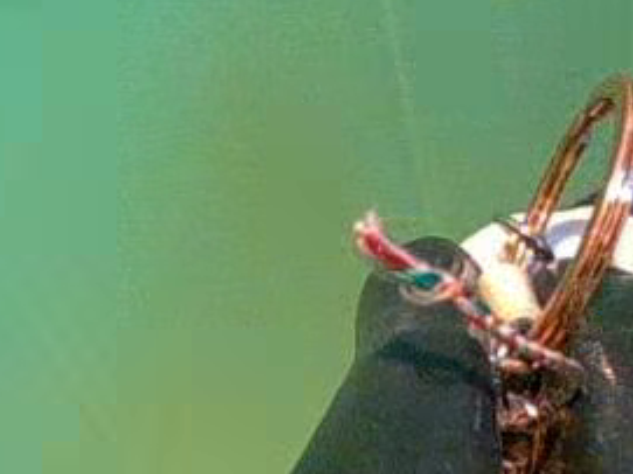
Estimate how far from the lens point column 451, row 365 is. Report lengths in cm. Approximately 7.8 cm.
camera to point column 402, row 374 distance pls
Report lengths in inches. Approximately 3.0 in.
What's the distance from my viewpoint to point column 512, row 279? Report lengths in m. Approximately 0.091 m.
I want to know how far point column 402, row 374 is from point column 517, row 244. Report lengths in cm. Approximately 2.7 cm.
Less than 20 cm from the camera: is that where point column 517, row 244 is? Yes.
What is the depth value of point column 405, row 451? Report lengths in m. Approximately 0.069 m.
